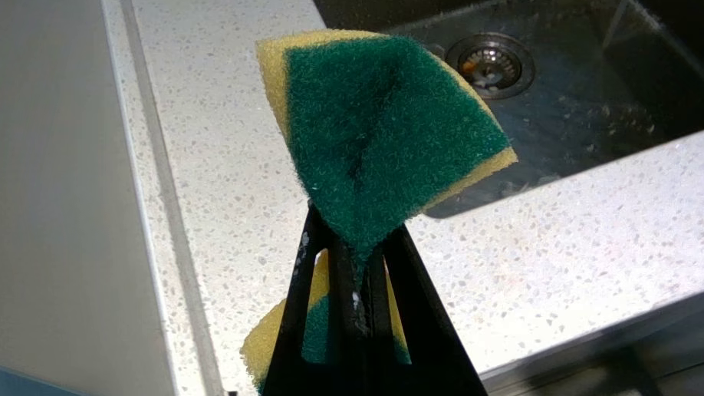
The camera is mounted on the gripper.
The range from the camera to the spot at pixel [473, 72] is fifty-eight centimetres.
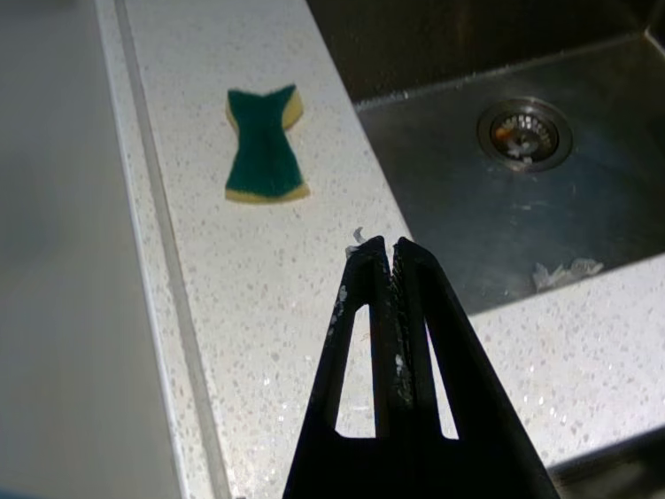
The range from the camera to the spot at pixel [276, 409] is thirty-three centimetres.
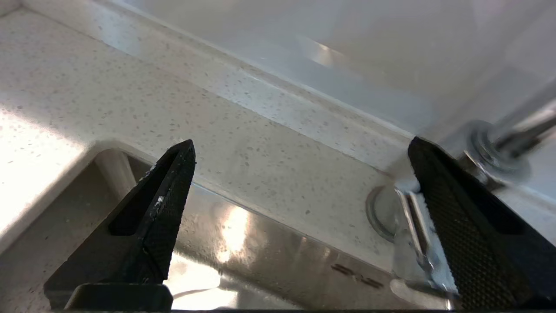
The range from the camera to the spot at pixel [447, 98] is thirty-one centimetres.
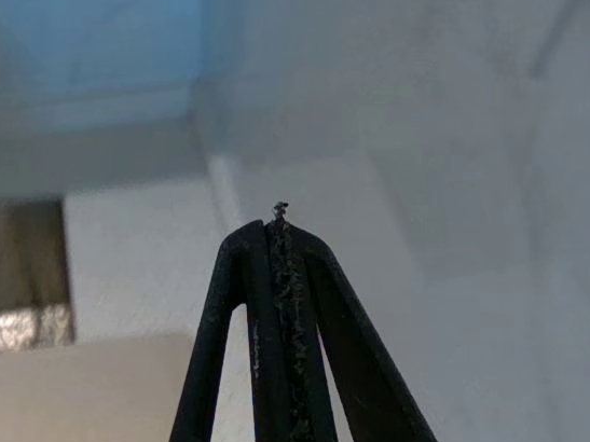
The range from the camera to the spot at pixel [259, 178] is seventy-one centimetres.
